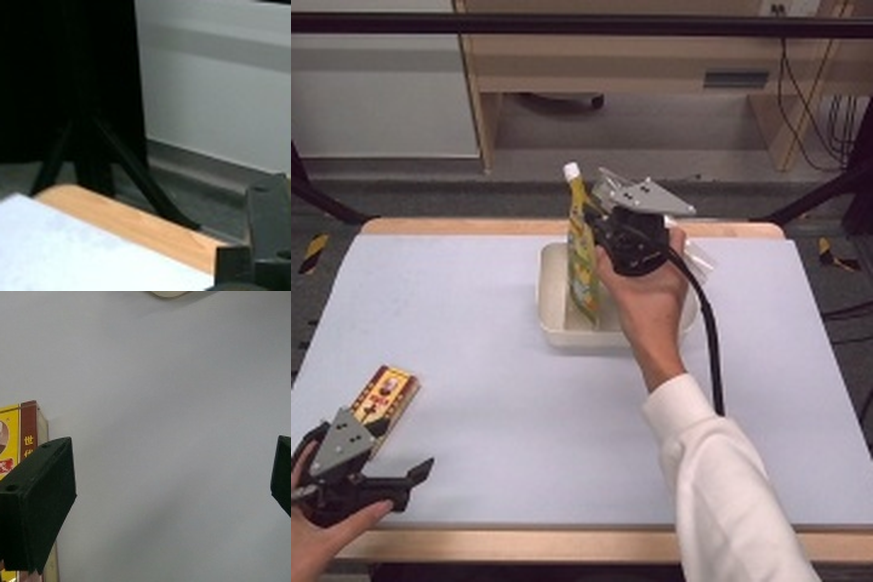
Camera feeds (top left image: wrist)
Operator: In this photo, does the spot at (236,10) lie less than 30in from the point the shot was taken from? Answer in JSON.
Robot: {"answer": false}
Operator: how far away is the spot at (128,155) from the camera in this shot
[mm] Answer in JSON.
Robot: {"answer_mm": 1520}
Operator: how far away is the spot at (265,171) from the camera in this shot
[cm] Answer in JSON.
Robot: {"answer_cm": 157.0}
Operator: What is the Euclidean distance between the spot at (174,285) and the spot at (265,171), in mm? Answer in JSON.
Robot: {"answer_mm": 1198}
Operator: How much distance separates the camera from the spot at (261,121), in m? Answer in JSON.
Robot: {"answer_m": 1.509}
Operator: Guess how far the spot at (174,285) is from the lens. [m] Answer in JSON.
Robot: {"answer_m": 0.424}
